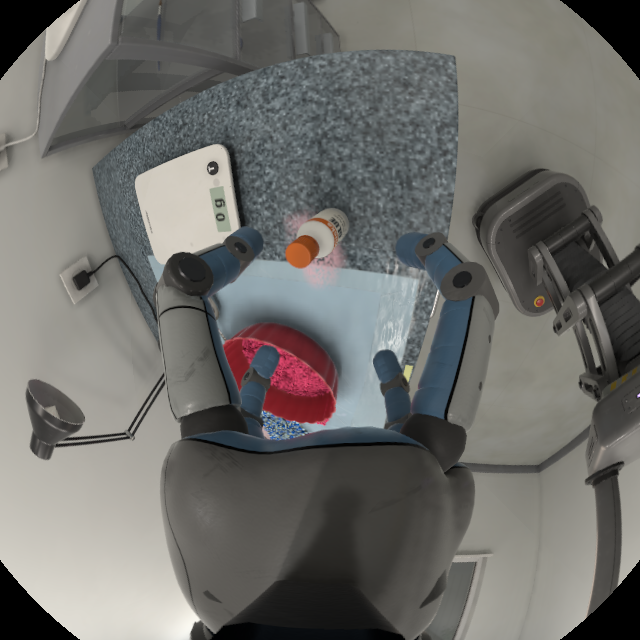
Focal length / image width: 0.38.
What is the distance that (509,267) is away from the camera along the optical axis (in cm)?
61.1

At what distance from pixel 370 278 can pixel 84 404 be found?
2.400 ft

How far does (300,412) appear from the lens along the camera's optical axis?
447 mm

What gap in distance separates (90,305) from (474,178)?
1.277 m

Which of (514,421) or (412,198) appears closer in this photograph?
(412,198)

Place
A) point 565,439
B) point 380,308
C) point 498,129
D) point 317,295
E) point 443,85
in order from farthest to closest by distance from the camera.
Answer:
point 565,439, point 498,129, point 317,295, point 380,308, point 443,85

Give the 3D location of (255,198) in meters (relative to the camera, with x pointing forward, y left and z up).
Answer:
(0.259, 0.078, 0.147)

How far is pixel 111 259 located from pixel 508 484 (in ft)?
10.968

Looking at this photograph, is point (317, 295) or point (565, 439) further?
point (565, 439)

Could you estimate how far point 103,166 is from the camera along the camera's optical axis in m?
0.286

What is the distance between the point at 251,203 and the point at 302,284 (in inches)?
4.90

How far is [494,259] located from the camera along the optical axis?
0.624 meters

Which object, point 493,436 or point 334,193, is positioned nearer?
point 334,193

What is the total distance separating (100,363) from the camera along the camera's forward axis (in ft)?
1.444

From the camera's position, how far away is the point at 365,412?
451 mm

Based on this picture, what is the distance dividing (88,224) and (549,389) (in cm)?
230.8

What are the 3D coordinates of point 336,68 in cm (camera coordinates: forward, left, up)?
(14.0, -1.6, 24.0)

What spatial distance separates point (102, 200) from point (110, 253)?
0.460 feet

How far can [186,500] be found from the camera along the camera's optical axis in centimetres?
2.7

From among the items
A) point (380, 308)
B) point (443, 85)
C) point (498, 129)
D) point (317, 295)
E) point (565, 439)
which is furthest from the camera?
point (565, 439)

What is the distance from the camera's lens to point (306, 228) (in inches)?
7.63

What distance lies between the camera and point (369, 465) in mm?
28

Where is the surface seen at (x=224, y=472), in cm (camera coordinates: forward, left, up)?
(3.1, 1.5, -2.5)
